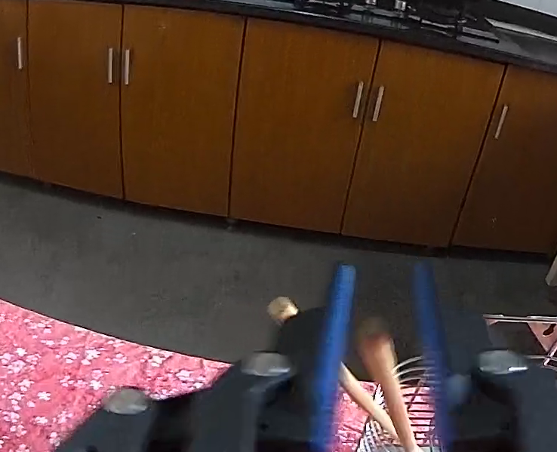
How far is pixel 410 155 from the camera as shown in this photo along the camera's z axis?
1.336 m

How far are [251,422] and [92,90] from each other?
1456mm

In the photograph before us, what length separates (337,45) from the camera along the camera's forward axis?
1.178 m

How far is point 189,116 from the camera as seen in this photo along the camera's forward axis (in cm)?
134.7

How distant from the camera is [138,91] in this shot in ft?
4.331

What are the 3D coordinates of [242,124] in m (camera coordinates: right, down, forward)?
(-0.109, -0.293, 1.343)

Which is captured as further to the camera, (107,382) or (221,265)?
(221,265)

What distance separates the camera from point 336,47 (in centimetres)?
118.1

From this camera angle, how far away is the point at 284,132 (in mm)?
1342

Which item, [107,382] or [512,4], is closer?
[107,382]

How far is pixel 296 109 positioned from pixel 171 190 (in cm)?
50.4

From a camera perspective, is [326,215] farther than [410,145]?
Yes

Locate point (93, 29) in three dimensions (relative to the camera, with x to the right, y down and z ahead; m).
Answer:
(-0.580, -0.546, 1.226)

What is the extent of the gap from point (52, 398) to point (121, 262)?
108.1cm

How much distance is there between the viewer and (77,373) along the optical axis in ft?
1.205

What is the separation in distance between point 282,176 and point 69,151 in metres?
0.749

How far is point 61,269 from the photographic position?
1313 mm

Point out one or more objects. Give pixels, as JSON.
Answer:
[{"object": "wooden chopstick", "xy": [376, 350]}]
